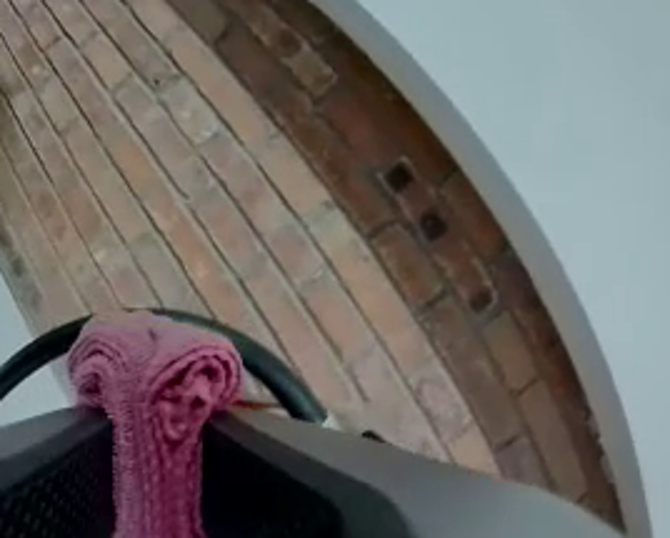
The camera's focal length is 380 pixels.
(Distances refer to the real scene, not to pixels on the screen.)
point-to-point distance the point at (433, 156)–the point at (478, 269): 16.0 centimeters
lens-to-point at (286, 91) distance: 51.8 centimeters
estimated depth of the point at (466, 218): 54.6 centimeters
the point at (113, 46) camera distance: 49.1 centimeters
depth of the point at (433, 156): 53.7 centimeters
